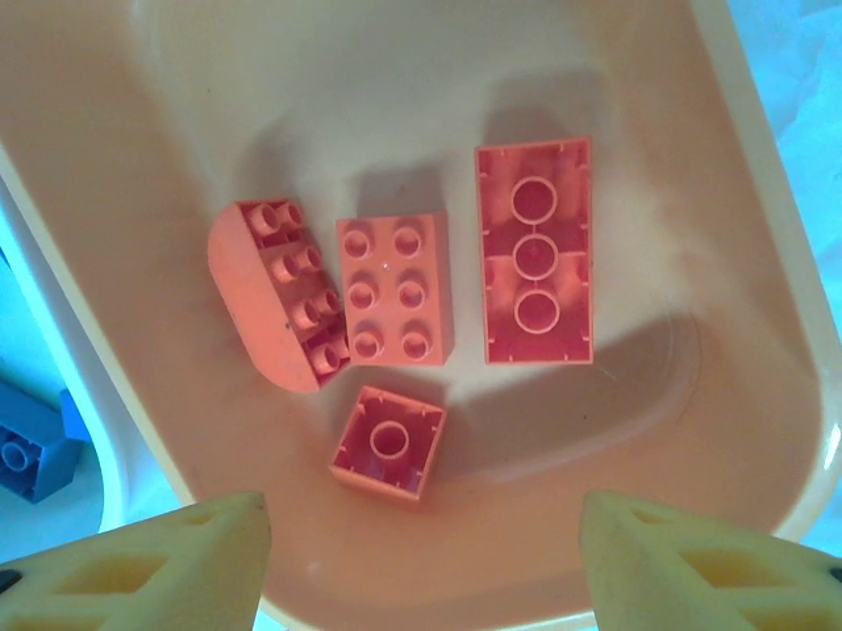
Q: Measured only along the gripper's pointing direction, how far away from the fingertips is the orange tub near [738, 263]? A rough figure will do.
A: ~44 mm
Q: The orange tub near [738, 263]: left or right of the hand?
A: right
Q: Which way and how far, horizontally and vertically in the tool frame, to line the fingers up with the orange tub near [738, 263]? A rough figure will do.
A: 73 mm to the right, 33 mm up
